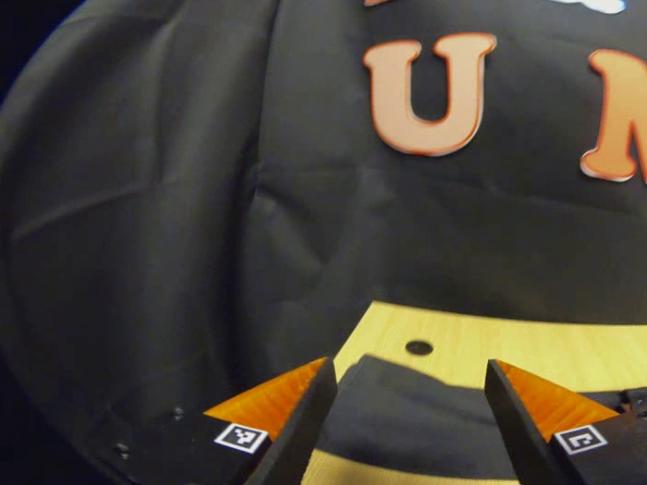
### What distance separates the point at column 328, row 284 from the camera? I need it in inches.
31.1 in

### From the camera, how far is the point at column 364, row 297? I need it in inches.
30.1 in

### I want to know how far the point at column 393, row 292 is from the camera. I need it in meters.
0.725 m

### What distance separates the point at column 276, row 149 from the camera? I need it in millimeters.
719 mm

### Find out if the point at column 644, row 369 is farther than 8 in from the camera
Yes

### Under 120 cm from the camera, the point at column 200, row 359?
Yes

